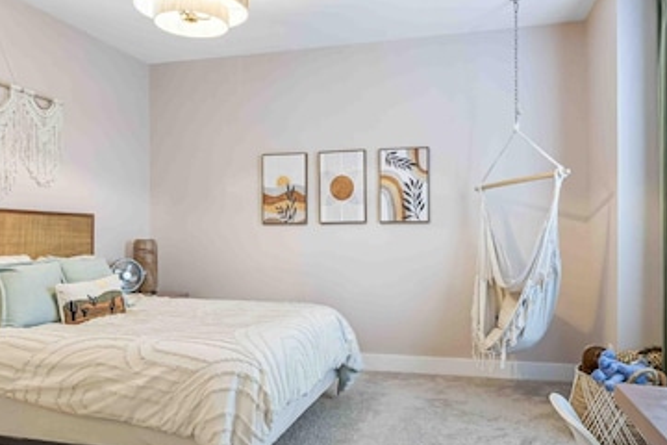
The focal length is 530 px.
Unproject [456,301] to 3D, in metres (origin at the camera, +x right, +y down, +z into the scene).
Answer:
(0.95, 0.61, 4.05)

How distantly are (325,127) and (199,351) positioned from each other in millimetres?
2579

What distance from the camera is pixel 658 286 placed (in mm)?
2923

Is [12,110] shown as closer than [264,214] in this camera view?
Yes

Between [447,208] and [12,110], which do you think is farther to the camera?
[447,208]

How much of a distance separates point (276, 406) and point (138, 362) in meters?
0.60

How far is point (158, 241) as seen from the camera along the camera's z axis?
4730 mm

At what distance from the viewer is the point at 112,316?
9.94ft

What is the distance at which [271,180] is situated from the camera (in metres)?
4.43

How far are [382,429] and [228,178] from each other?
8.31ft

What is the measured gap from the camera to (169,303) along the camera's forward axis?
138 inches

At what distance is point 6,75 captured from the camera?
3.33m

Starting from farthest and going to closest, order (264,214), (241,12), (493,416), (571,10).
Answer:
(264,214)
(571,10)
(493,416)
(241,12)

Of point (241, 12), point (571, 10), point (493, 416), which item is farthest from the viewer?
point (571, 10)

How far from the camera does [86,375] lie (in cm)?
217

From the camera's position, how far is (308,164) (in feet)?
14.3

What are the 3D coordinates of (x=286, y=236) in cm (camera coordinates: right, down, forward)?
(-39, 12, 441)

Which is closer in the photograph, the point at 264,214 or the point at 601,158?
the point at 601,158

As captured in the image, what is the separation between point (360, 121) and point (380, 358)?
190cm

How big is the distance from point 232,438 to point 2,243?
214 centimetres

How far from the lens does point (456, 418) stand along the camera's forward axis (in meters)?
3.05

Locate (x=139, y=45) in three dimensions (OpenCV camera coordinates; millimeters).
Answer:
(-1555, -1419, 4284)

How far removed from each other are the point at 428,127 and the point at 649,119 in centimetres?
155
